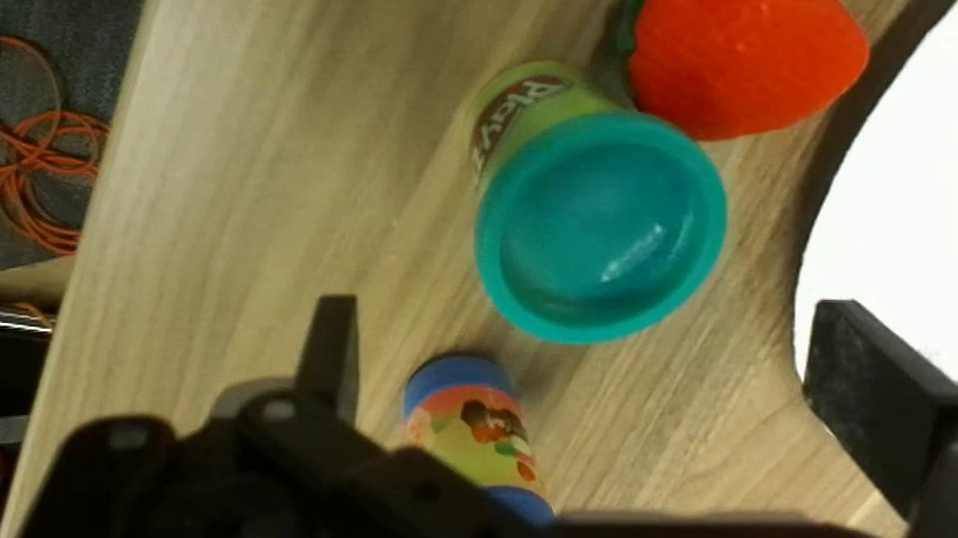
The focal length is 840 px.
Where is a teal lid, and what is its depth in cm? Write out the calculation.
Location: (599, 230)
Endpoints: (491, 299), (706, 156)
Size in pixels = √((706 - 491)² + (299 - 156)²) = 258 px
True size ≈ 5.0 cm
Depth = focal length · true size / size in pixels = 840 · 5.0 / 258 = 16.3 cm
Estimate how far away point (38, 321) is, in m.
1.361
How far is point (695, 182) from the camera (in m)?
0.164
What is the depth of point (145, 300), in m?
0.223
